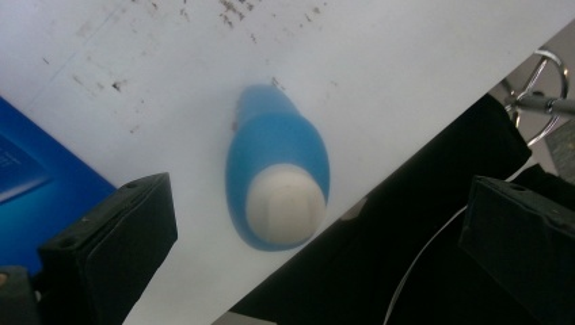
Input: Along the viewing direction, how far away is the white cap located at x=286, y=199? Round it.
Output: 12 centimetres
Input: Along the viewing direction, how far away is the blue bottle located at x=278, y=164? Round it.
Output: 13 centimetres
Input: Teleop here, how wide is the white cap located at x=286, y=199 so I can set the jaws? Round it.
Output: 3 centimetres
